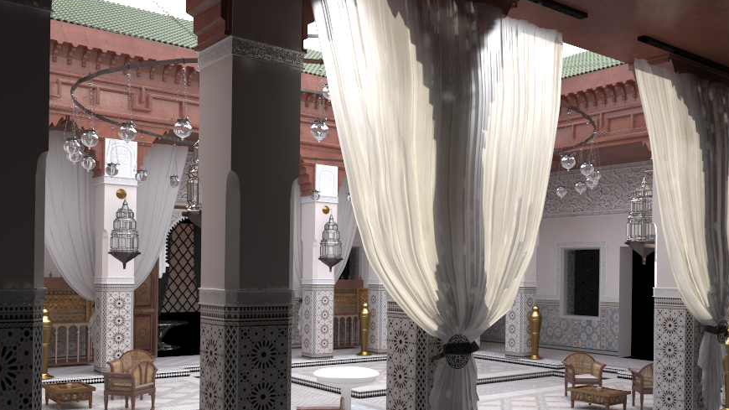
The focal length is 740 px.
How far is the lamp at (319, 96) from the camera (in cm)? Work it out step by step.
Edge pixels: (314, 59), (321, 141)
Real size: about 36.7 cm
Size in pixels = sqrt((321 - 314)^2 + (141 - 59)^2) = 82 px
Distance = focal length * real size / size in pixels = 740 * 36.7 / 82 = 331.2 cm
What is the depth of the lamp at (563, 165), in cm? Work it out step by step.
Edge pixels: (568, 152), (559, 198)
Real size: about 34.9 cm
Size in pixels = sqrt((568 - 559)^2 + (198 - 152)^2) = 47 px
Distance = focal length * real size / size in pixels = 740 * 34.9 / 47 = 549.5 cm
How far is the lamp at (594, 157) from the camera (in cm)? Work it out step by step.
Edge pixels: (594, 132), (594, 188)
Real size: about 34.8 cm
Size in pixels = 188 - 132 = 56 px
Distance = focal length * real size / size in pixels = 740 * 34.8 / 56 = 459.9 cm
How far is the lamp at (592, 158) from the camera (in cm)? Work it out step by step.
Edge pixels: (594, 133), (594, 188)
Real size: about 37.1 cm
Size in pixels = 188 - 133 = 55 px
Distance = focal length * real size / size in pixels = 740 * 37.1 / 55 = 499.2 cm
